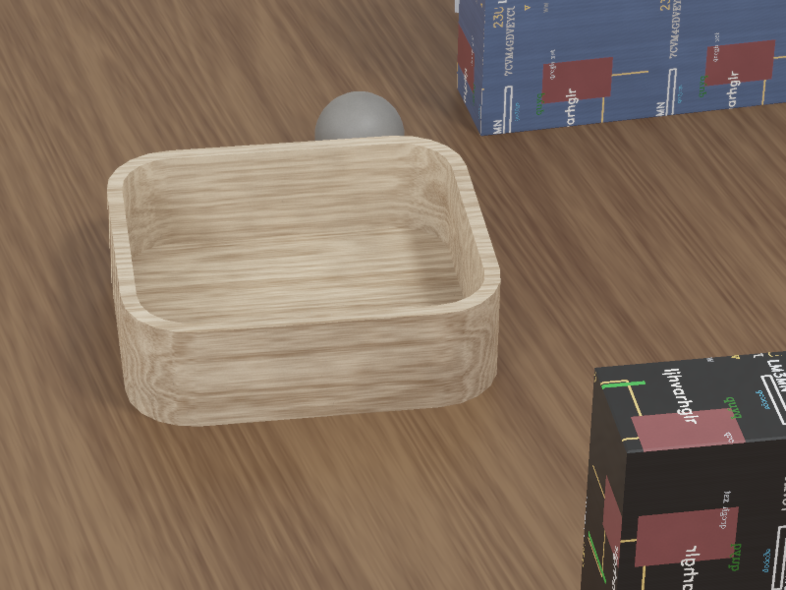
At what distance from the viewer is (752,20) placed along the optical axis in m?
1.679

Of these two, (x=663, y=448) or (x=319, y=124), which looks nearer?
(x=663, y=448)

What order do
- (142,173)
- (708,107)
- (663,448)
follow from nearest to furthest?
(663,448), (142,173), (708,107)

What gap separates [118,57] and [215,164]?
0.223m

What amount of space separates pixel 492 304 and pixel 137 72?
0.379m

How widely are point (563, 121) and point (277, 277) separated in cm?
23.0

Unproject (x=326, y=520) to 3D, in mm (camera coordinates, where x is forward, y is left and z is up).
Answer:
(1386, 32, -108)

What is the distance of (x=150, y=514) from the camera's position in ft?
4.554

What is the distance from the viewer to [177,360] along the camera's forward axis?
1.424 metres

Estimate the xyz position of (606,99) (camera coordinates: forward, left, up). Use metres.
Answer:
(1.686, -0.124, 0.114)

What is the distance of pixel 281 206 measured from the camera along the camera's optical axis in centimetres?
157.5

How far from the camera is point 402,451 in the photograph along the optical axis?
4.696ft

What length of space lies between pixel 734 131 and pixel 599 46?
96mm

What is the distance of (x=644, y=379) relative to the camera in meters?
1.200

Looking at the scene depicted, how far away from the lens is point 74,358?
149.3cm

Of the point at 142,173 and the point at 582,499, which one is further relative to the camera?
the point at 142,173

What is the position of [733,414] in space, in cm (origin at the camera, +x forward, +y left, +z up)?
(118.0, -13.9, -4.9)

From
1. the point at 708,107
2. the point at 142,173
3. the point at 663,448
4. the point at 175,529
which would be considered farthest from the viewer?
the point at 708,107

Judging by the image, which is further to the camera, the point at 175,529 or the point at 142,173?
the point at 142,173

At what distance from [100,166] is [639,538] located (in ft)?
1.843

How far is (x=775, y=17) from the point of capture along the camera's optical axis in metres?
1.681

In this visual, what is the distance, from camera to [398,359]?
1.442m
